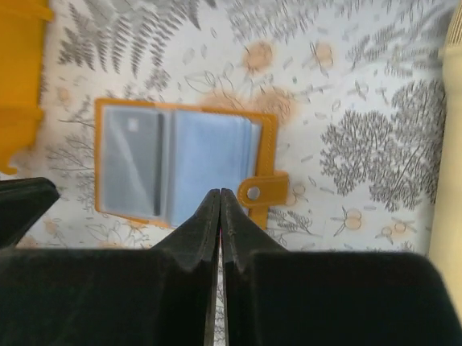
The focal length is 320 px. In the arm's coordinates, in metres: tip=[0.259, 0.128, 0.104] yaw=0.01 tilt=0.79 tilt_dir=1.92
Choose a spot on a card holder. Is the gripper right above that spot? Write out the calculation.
Card holder: at (162, 153)
Where the gripper would land: (260, 168)
Offset right in the image ~ -0.084 m
Offset up in the image ~ 0.008 m
Image right, in the arm's axes = (cos(yaw), sin(yaw)) = (cos(0.01), sin(0.01)) = (1.000, 0.010)
Image up, in the arm's axes = (-sin(yaw), cos(yaw)) = (-0.010, 1.000)
Move = offset right * image right + offset up * image up = -0.084 * (1.000, 0.010) + 0.008 * (-0.010, 1.000) = (-0.084, 0.007) m
Target = tip + move = (0.259, 0.128) + (-0.084, 0.007) = (0.175, 0.135) m
Distance to move = sqrt((-0.084)**2 + 0.007**2) = 0.084 m
Lined up (within 0.02 m)? 0.084 >= 0.02, so no
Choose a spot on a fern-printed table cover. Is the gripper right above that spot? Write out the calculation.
Fern-printed table cover: at (331, 50)
Where the gripper would land: (260, 168)
Offset right in the image ~ 0.046 m
Offset up in the image ~ 0.083 m
Image right, in the arm's axes = (cos(yaw), sin(yaw)) = (cos(0.01), sin(0.01)) = (1.000, 0.010)
Image up, in the arm's axes = (-sin(yaw), cos(yaw)) = (-0.010, 1.000)
Move = offset right * image right + offset up * image up = 0.046 * (1.000, 0.010) + 0.083 * (-0.010, 1.000) = (0.045, 0.083) m
Target = tip + move = (0.259, 0.128) + (0.045, 0.083) = (0.304, 0.211) m
Distance to move = sqrt(0.045**2 + 0.083**2) = 0.094 m
Lined up (within 0.02 m)? 0.094 >= 0.02, so no
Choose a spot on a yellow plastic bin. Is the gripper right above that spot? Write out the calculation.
Yellow plastic bin: at (7, 11)
Where the gripper would land: (260, 168)
Offset right in the image ~ -0.196 m
Offset up in the image ~ 0.120 m
Image right, in the arm's axes = (cos(yaw), sin(yaw)) = (cos(0.01), sin(0.01)) = (1.000, 0.010)
Image up, in the arm's axes = (-sin(yaw), cos(yaw)) = (-0.010, 1.000)
Move = offset right * image right + offset up * image up = -0.196 * (1.000, 0.010) + 0.120 * (-0.010, 1.000) = (-0.197, 0.118) m
Target = tip + move = (0.259, 0.128) + (-0.197, 0.118) = (0.062, 0.246) m
Distance to move = sqrt((-0.197)**2 + 0.118**2) = 0.230 m
Lined up (within 0.02 m)? 0.230 >= 0.02, so no
